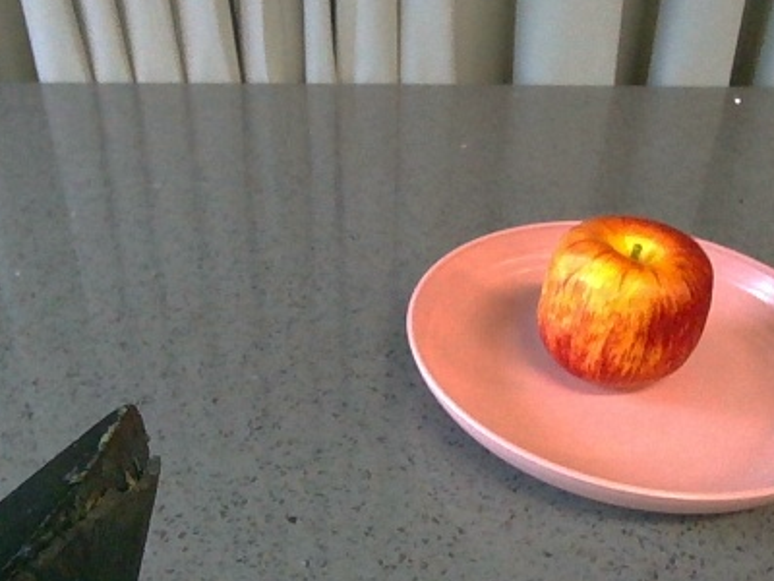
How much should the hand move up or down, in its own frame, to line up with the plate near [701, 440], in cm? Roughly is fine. Down: 15 cm
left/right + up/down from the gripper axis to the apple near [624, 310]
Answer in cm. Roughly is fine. Right: 8 cm, then down: 10 cm
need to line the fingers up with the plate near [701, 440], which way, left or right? Right
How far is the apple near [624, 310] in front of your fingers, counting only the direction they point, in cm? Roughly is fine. 17 cm
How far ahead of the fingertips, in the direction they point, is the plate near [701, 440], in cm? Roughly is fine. 15 cm
